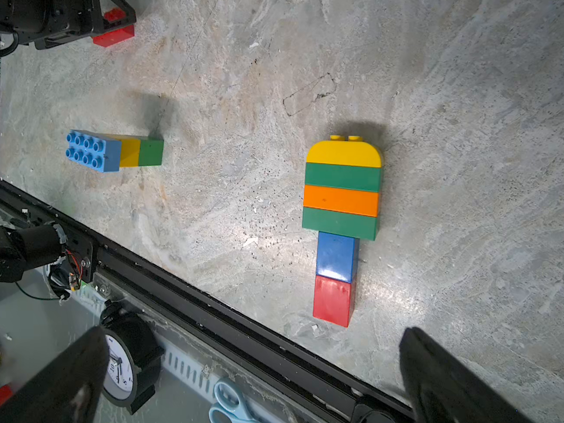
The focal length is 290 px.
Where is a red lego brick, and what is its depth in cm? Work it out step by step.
Pixel: (334, 293)
Edges: (327, 320), (337, 280)
Span in the image = sqrt((337 - 327)**2 + (320 - 280)**2) = 41 px
Physical span ~ 3.7 cm
Distance from the camera = focal length * physical span / span in the image = 290 * 3.7 / 41 = 26.2 cm
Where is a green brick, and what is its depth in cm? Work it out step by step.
Pixel: (345, 224)
Edges: (302, 218), (376, 229)
Span in the image = sqrt((376 - 302)**2 + (229 - 218)**2) = 75 px
Physical span ~ 6.2 cm
Distance from the camera = focal length * physical span / span in the image = 290 * 6.2 / 75 = 24.0 cm
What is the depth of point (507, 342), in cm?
23.2
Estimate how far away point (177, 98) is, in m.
0.377
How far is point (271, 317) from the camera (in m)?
0.332
